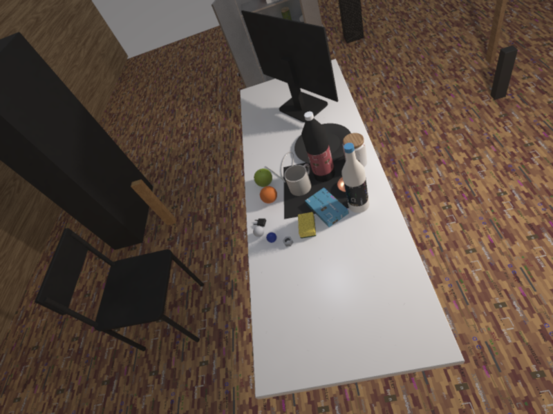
[request] How far into the scene is the mug near (296, 174), counting from the camera?
Options: 0.41 m | 2.64 m | 1.42 m | 0.77 m
[reply] 1.42 m
[request] how far away is the bottle near (317, 149) from the camera in this shot
Options: 0.60 m | 1.26 m
[reply] 1.26 m
[request] Looking at this photo, what's the depth of the surface at (67, 239)?
Options: 1.82 m | 0.97 m | 6.42 m | 3.42 m
[reply] 1.82 m
[request] Which has the larger distance to the camera, the surface at (359, 181) or the monitor near (294, 60)?
Options: the surface at (359, 181) | the monitor near (294, 60)
[reply] the monitor near (294, 60)
[request] Of the surface at (524, 341) and the surface at (334, 198), which lies nearer to the camera?
Options: the surface at (334, 198) | the surface at (524, 341)
[reply] the surface at (334, 198)
[request] From where the camera is, is the surface at (223, 286) the more distant one compared to the surface at (480, 327)?
Options: No | Yes
[reply] Yes
